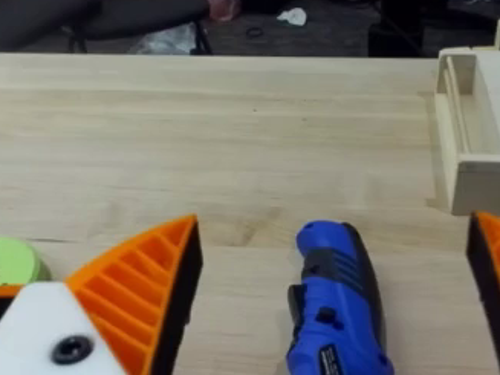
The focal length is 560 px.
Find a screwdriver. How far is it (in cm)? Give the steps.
Location: (338, 329)
Opposite edges: (289, 349), (386, 349)
Size in pixels = 386 − 289 = 97 px
Real size ≈ 5.1 cm
Depth = focal length × real size / size in pixels = 560 × 5.1 / 97 = 29.4 cm
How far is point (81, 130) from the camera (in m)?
0.53
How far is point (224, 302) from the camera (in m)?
0.37
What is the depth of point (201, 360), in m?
0.33
